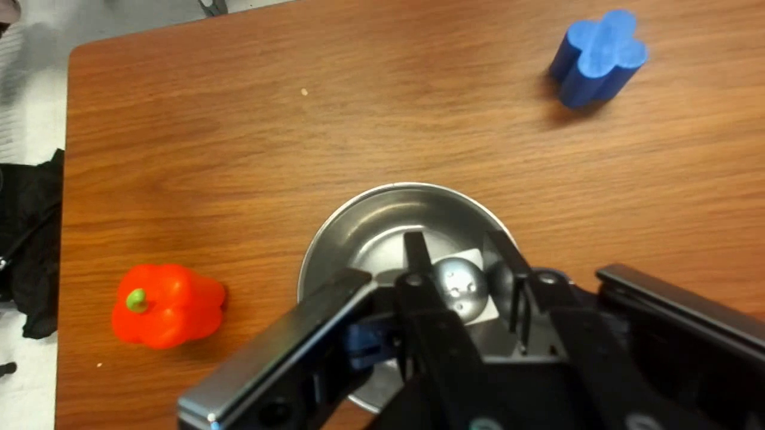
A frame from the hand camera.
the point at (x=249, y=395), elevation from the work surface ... 20.1cm.
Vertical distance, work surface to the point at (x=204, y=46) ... 0.0cm.
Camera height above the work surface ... 28.3cm.
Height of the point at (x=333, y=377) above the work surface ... 17.1cm.
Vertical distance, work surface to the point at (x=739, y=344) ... 17.3cm.
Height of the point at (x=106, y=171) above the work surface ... 0.0cm.
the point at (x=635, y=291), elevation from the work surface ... 15.3cm.
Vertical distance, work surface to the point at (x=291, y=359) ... 19.0cm.
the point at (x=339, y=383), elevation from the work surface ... 16.7cm.
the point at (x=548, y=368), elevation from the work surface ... 18.5cm.
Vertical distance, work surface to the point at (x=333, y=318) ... 17.6cm.
